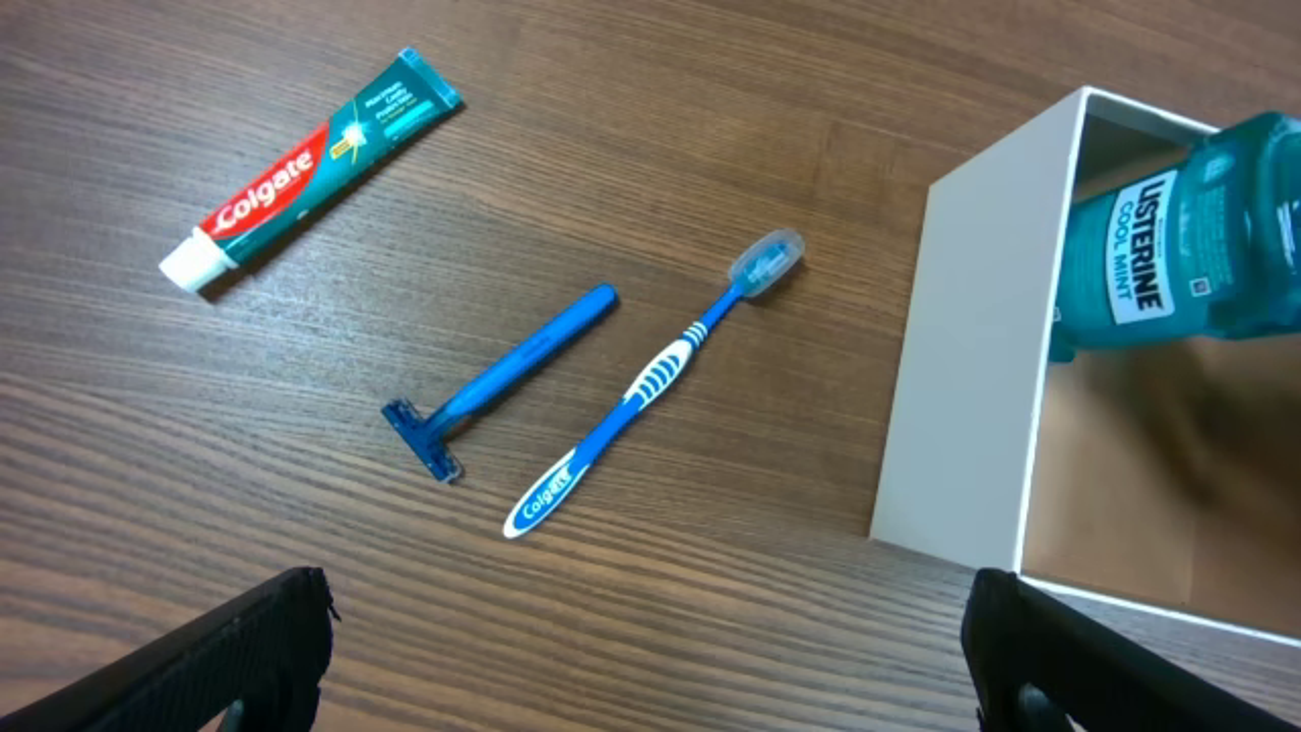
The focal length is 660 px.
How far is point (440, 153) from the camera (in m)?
0.30
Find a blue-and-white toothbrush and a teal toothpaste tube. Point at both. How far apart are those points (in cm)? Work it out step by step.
Blue-and-white toothbrush: at (769, 257), depth ≈ 30.4 cm
Teal toothpaste tube: at (409, 98), depth ≈ 29.6 cm
Offset in the image plane ≈ 17.8 cm
Depth offset = 30.4 − 29.6 = 0.8 cm
Straight-line distance = √(offset in the image plane² + depth offset²) = √(17.8² + 0.8²) = 17.8 cm
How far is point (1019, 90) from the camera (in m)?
0.36
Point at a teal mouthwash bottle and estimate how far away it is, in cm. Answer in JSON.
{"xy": [1182, 242], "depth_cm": 22.2}
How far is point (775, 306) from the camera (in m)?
0.32
